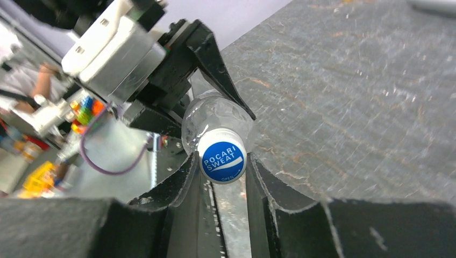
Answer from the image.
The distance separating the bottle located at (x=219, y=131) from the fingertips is 1.8 cm.
